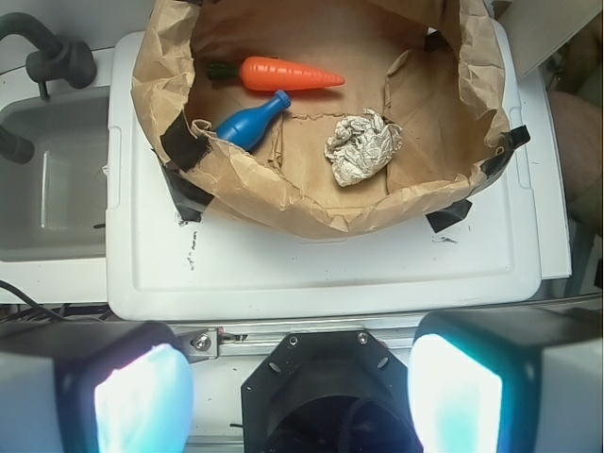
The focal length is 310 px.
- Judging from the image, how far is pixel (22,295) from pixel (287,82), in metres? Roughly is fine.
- Around 0.34 metres.
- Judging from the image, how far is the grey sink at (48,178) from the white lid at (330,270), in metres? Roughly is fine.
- Around 0.33 metres.
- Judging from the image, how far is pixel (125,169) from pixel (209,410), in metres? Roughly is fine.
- Around 0.25 metres.
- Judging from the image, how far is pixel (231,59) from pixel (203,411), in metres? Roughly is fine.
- Around 0.34 metres.
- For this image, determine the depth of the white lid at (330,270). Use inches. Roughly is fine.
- 11 inches.
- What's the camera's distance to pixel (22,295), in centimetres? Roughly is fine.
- It's 30 centimetres away.
